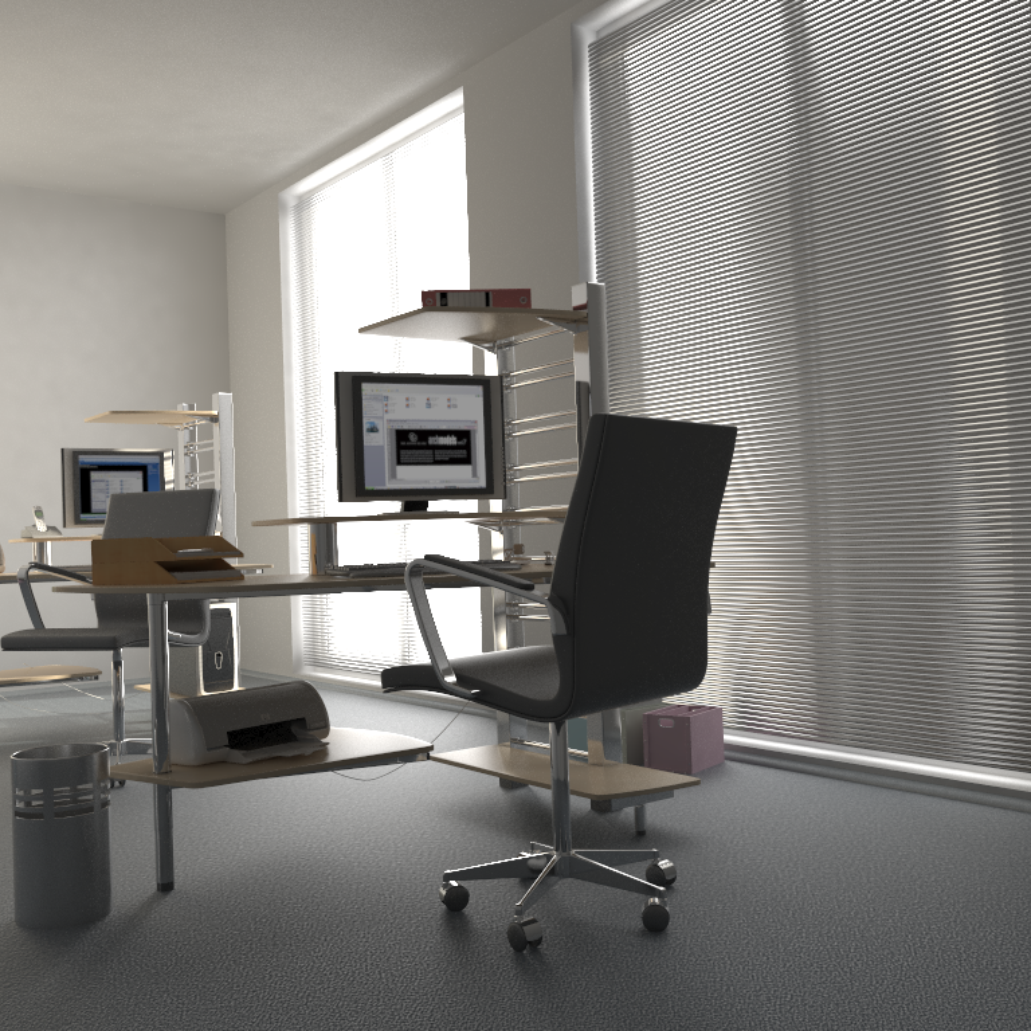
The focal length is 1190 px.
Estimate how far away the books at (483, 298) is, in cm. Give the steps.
Edges: (421, 299), (531, 297)
Actual span ≈ 33.4 cm
Apparent span = √((531 − 421)² + (299 − 297)²) = 110 px
Depth = focal length × actual span / apparent span = 1190 × 33.4 / 110 = 361.3 cm
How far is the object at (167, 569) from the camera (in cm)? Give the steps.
Edges: (92, 572), (240, 570)
Actual span ≈ 37.9 cm
Apparent span = √((240 − 92)² + (572 − 570)²) = 148 px
Depth = focal length × actual span / apparent span = 1190 × 37.9 / 148 = 304.7 cm
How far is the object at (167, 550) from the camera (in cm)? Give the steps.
Edges: (92, 552), (234, 545)
Actual span ≈ 36.5 cm
Apparent span = √((234 − 92)² + (552 − 545)²) = 142 px
Depth = focal length × actual span / apparent span = 1190 × 36.5 / 142 = 305.9 cm
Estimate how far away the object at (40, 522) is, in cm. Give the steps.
Edges: (21, 533), (62, 533)
Actual span ≈ 19.1 cm
Apparent span = 62 − 21 = 41 px
Depth = focal length × actual span / apparent span = 1190 × 19.1 / 41 = 554.4 cm
